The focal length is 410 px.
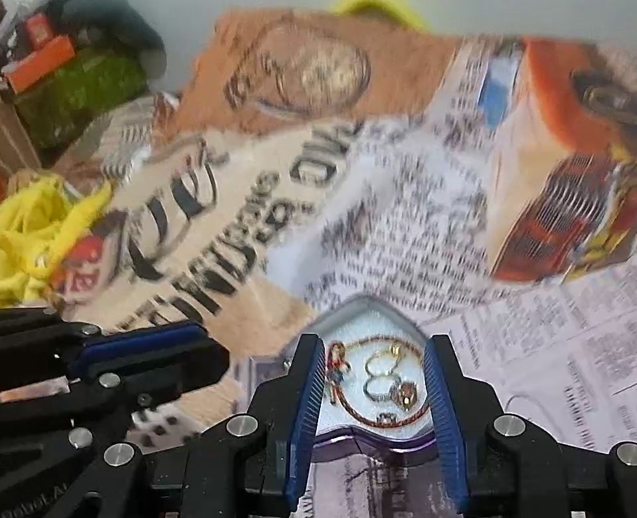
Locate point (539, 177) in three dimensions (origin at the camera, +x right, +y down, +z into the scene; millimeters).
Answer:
(194, -72, 321)

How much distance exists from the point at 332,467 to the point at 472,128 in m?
0.412

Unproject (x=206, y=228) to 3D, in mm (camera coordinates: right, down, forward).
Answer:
(-98, -26, 349)

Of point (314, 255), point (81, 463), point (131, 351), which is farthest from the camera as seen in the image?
point (314, 255)

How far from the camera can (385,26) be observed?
0.732 m

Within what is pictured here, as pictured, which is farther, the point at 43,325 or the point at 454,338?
the point at 454,338

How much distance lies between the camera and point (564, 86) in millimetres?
475

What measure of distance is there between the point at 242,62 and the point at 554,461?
0.645 meters

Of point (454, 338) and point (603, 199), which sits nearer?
point (454, 338)

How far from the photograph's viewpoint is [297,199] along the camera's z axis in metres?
0.341

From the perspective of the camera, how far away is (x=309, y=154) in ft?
1.180

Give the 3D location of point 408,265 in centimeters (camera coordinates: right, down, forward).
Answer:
(6.3, 0.5, 28.3)

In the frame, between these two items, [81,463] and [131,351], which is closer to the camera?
[81,463]

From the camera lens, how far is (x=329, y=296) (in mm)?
287

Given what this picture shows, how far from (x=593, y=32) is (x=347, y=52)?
3.383ft

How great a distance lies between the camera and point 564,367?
0.203 m

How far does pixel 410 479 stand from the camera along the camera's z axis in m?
0.188

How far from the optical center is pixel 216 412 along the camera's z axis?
0.768 feet

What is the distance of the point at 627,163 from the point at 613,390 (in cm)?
29.2

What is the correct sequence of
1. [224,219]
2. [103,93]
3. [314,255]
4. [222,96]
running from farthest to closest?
[103,93], [222,96], [224,219], [314,255]

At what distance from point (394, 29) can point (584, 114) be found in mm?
448

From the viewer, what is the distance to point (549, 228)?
0.921 ft

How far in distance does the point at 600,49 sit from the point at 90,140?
1266mm
